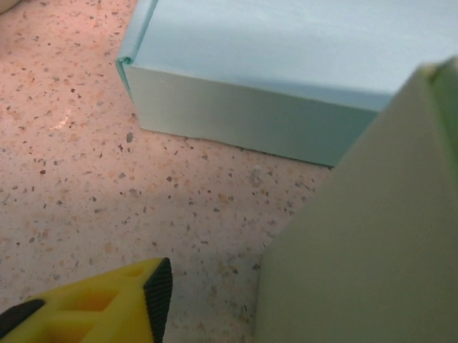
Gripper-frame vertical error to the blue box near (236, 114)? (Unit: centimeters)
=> 4.1 up
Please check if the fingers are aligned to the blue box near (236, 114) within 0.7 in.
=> nope
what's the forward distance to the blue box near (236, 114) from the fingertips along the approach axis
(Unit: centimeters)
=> 4.6
